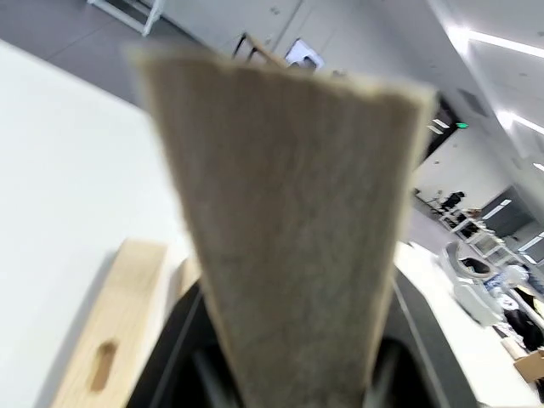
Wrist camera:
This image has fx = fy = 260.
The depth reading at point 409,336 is 5.5 cm.
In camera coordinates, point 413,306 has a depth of 6.1 cm.
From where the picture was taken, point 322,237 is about 4.7 cm away.
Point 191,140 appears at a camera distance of 4.1 cm.
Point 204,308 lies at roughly 6.1 cm from the camera.
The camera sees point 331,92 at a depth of 4.0 cm.
